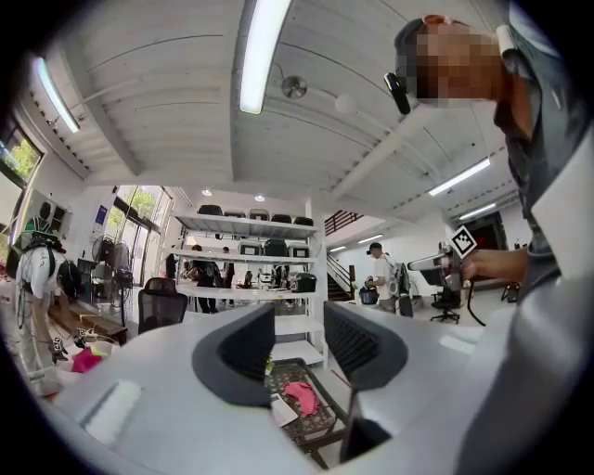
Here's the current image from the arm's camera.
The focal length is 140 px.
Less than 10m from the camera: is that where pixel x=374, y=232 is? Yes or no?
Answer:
Yes.
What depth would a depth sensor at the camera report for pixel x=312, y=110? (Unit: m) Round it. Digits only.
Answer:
1.2
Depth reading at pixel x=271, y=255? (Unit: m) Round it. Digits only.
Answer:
1.7
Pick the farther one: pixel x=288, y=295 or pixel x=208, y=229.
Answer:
pixel x=208, y=229
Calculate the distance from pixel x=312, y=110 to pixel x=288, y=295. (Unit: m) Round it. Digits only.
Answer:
2.1
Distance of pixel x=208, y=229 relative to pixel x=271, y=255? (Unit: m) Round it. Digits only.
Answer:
1.1
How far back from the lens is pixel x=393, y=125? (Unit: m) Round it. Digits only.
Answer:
1.3
